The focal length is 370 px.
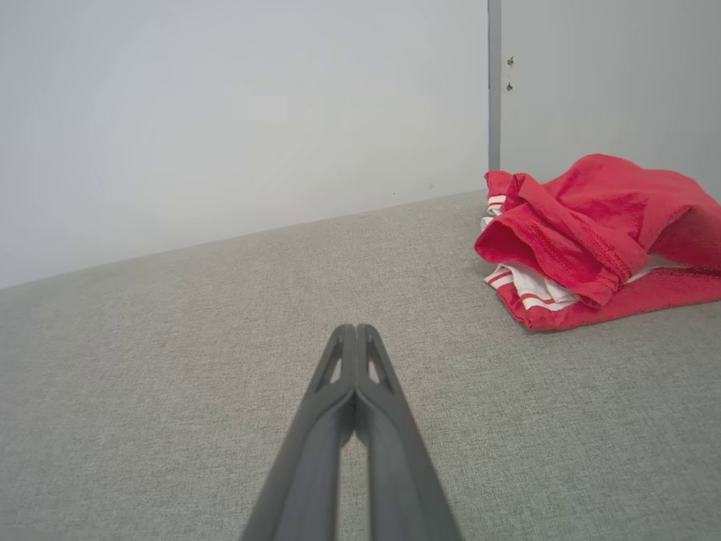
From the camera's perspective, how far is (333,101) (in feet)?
1.914

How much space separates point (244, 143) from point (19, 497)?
52.9 cm

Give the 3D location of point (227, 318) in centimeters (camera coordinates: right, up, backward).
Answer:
(-11.0, -4.0, -30.2)

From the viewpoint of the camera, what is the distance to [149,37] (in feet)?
1.714

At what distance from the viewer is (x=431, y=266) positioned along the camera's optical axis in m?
0.319

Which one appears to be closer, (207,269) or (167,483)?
(167,483)

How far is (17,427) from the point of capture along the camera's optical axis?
9.74 inches

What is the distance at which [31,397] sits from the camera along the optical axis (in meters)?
0.269

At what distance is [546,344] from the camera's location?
0.760 feet

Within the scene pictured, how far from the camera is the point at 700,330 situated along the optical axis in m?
0.225

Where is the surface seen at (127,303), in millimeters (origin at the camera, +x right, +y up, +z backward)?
(-230, -33, -355)

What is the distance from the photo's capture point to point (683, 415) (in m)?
0.184

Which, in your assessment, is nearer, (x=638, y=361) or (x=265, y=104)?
(x=638, y=361)

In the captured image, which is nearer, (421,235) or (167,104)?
(421,235)

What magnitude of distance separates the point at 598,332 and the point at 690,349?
4.8 cm

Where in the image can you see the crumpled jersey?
(614,233)

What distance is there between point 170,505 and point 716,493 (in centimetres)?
25.7

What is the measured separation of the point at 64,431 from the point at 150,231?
502 mm
